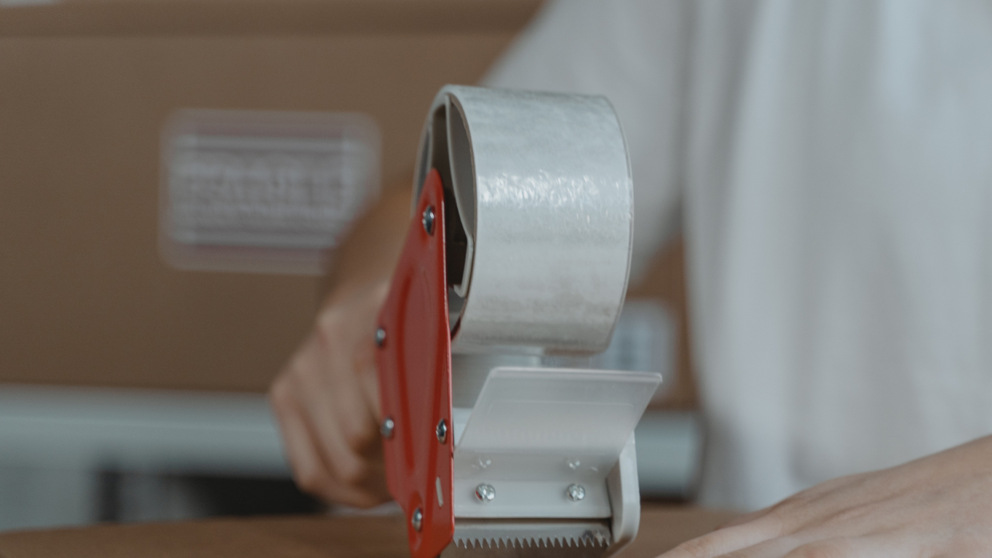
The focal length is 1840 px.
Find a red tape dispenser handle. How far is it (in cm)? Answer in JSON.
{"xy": [419, 381], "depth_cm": 56.9}
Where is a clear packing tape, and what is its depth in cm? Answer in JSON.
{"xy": [530, 218], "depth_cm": 50.9}
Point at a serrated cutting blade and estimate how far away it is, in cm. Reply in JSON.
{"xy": [522, 550], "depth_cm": 56.3}
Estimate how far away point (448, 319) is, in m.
0.531
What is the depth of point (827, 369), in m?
0.871
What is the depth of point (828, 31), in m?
0.875
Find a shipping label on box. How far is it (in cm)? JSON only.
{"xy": [263, 189], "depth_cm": 96.5}
